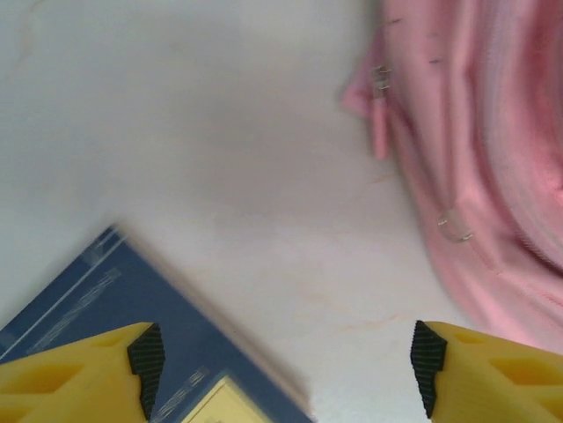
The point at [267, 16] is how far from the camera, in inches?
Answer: Estimated at 7.1 inches.
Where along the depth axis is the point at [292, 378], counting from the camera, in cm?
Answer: Approximately 17.2 centimeters.
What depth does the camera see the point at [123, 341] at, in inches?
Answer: Looks like 3.1 inches.
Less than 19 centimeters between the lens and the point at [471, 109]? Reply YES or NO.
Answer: YES
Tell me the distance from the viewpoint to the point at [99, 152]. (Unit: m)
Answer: Depth: 0.168 meters.
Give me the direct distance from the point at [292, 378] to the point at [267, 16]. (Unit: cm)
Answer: I get 18.6 centimeters.
